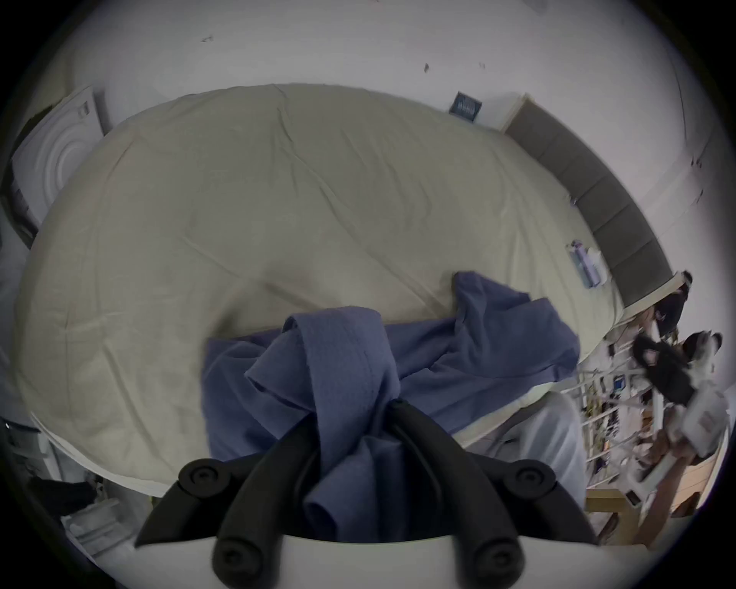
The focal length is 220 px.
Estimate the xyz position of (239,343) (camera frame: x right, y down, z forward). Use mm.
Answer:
(-98, 37, 145)

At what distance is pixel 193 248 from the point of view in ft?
0.584

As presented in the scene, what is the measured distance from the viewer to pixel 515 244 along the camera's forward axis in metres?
0.300

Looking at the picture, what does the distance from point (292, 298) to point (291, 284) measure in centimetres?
1.4

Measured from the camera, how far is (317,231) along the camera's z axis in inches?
8.59

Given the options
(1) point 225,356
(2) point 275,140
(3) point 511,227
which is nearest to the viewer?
(1) point 225,356

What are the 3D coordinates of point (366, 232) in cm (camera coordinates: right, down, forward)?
(-0.2, -6.8, 23.1)

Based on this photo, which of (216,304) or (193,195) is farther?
(193,195)

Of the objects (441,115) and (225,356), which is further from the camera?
(441,115)

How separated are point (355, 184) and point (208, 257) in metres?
0.198

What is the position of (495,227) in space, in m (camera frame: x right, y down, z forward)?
(0.204, -0.109, 0.302)

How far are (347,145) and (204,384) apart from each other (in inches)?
14.64

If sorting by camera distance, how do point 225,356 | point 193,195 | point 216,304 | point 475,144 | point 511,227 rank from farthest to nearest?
point 475,144
point 511,227
point 193,195
point 216,304
point 225,356

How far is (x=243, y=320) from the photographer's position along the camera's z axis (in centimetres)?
16.6

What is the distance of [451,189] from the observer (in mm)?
313

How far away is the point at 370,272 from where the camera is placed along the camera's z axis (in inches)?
8.35

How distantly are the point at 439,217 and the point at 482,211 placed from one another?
10.4cm

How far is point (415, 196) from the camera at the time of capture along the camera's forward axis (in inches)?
10.96

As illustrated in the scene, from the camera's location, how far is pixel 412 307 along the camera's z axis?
20.7 cm

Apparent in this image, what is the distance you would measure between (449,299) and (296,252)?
0.164 m

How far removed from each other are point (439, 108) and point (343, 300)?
32.40 inches

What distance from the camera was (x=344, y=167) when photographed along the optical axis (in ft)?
0.893

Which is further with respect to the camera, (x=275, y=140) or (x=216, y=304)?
(x=275, y=140)
